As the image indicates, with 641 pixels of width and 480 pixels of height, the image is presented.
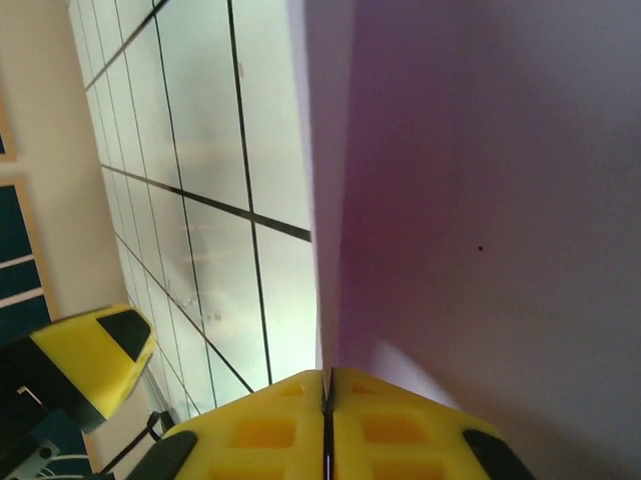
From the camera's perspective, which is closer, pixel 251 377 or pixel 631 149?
pixel 631 149

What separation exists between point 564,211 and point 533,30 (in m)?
0.029

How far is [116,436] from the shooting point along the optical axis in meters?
0.719

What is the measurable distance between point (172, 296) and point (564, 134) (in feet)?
1.060

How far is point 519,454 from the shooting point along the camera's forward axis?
3.14 inches

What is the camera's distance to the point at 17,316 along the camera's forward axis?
58.8 cm

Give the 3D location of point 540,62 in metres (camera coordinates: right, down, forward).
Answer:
(0.034, -0.028, 0.061)

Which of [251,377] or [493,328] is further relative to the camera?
[251,377]

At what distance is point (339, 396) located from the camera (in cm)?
7.5

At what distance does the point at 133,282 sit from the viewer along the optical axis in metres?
0.538

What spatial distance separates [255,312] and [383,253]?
0.098m

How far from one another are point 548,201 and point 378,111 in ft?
0.143

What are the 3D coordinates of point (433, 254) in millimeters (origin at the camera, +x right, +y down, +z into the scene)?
(25, 2, 88)

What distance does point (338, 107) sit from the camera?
4.07 inches

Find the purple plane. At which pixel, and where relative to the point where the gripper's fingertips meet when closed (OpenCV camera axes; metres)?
(481, 201), offset (0.029, -0.043, -0.018)

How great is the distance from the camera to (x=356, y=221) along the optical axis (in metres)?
0.108

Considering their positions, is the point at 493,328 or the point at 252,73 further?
the point at 252,73

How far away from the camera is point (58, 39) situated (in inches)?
21.07
